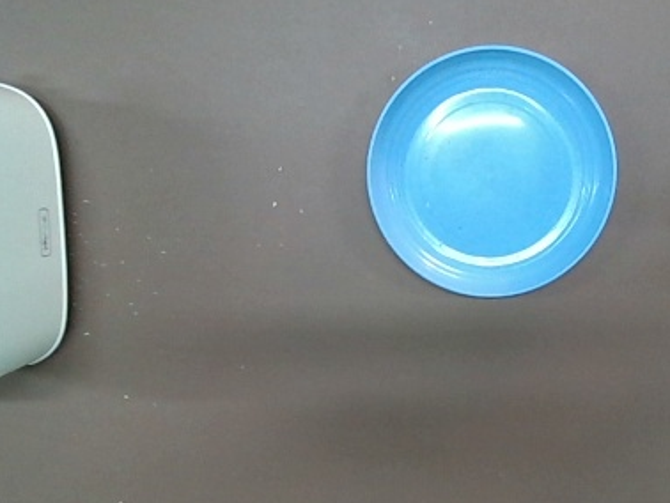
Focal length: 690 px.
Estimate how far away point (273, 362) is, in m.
0.60
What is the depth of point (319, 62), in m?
0.56
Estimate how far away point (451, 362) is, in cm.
59.7
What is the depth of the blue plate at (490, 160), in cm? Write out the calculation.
Actual size ~ 20.1 cm
Edges: (491, 46), (491, 296)
Size in the image = 296 - 46 = 250 px
Distance from the camera = focal length * actual size / size in the image = 690 * 20.1 / 250 = 55.5 cm
